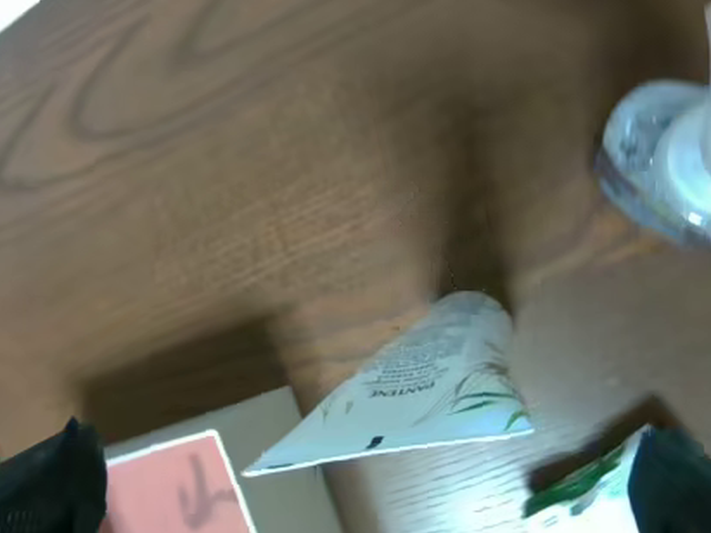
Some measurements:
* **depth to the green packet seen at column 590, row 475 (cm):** 29.9
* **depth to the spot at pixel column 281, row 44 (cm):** 37.1
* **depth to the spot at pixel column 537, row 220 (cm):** 32.3
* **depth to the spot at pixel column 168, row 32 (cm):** 39.9
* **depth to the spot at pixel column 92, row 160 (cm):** 42.5
